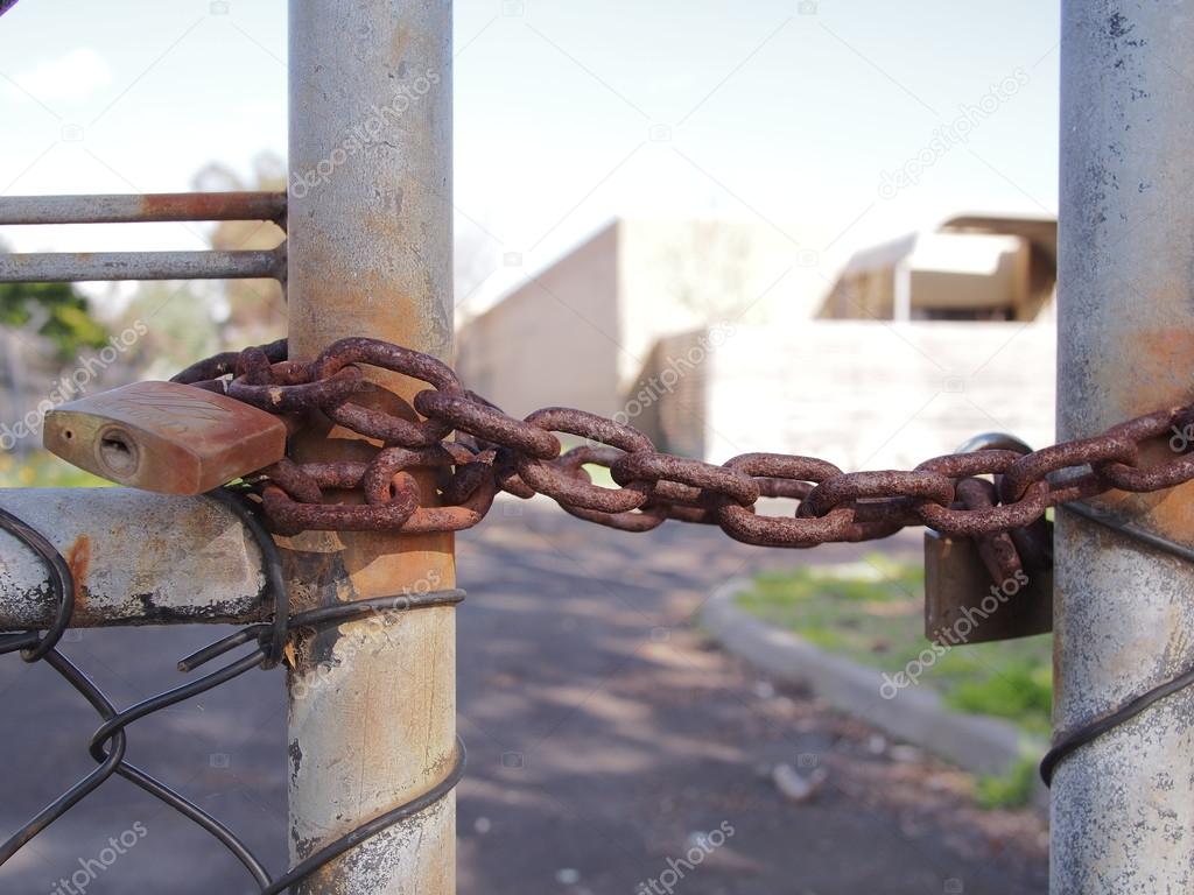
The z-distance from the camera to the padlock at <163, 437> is 36.8 centimetres.
